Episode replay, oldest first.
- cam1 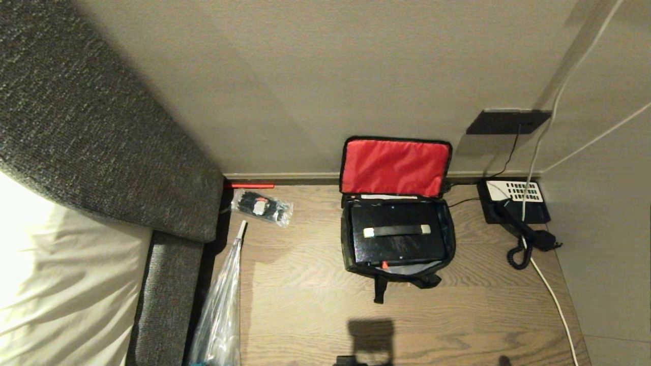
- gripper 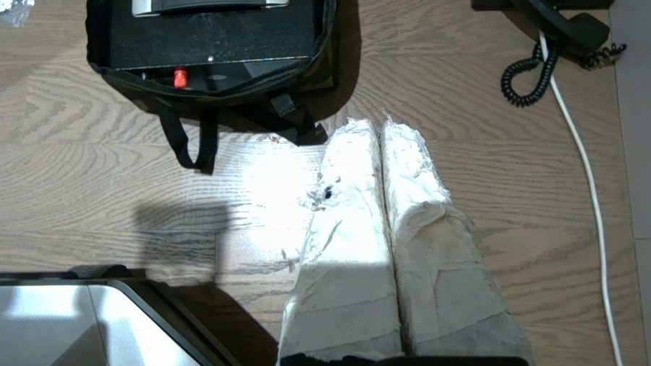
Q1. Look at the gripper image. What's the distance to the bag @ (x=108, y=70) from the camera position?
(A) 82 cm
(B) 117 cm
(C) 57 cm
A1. C

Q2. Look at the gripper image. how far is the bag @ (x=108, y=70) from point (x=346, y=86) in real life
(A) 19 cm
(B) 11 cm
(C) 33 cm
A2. C

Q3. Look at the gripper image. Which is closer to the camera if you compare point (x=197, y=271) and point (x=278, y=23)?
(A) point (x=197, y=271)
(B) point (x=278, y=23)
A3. B

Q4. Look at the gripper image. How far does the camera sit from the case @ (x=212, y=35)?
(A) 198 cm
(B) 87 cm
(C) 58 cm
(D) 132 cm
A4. C

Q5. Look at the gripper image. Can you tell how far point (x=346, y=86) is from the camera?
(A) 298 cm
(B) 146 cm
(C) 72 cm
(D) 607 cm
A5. C

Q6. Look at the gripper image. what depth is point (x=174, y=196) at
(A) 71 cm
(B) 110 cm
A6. A

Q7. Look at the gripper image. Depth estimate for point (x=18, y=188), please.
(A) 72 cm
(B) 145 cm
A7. A

